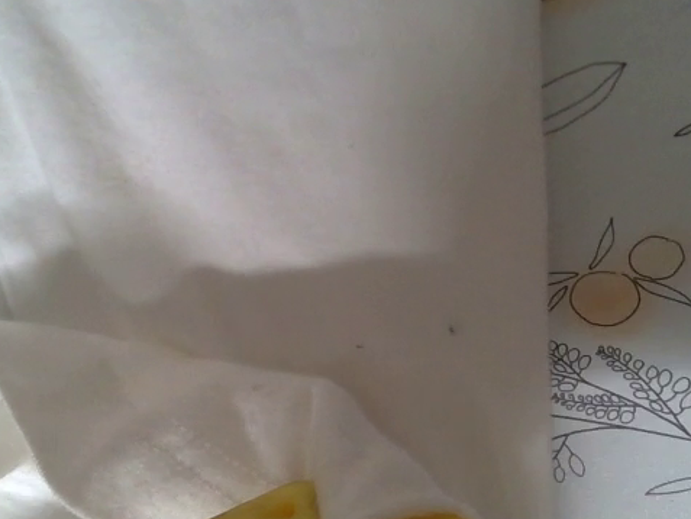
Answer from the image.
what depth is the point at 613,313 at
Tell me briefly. Measured from the camera, the point at 613,313 is 4.2 in away.
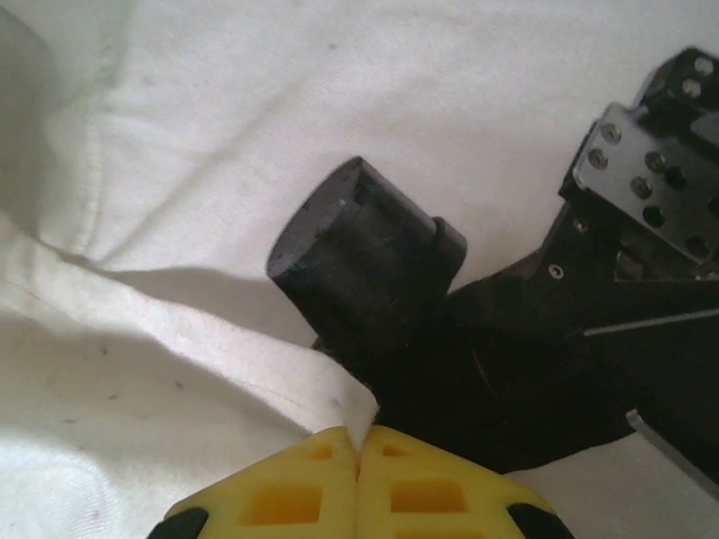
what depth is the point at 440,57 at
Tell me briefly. Measured from the camera, the point at 440,57 is 4.2 in away.
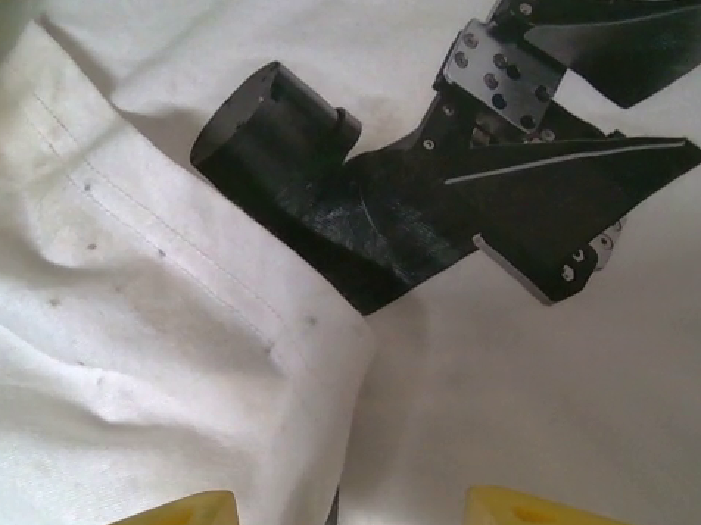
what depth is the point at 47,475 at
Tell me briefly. Measured from the camera, the point at 47,475 is 4.8 in away.
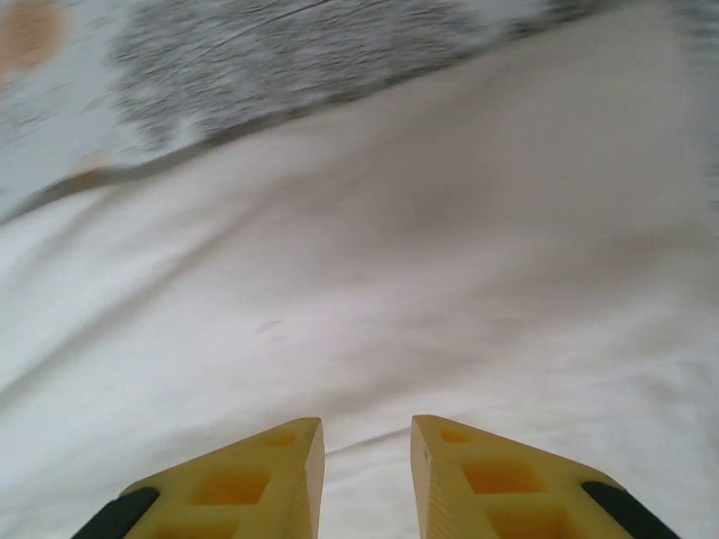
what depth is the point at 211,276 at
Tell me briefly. Measured from the camera, the point at 211,276 is 6.9 in away.
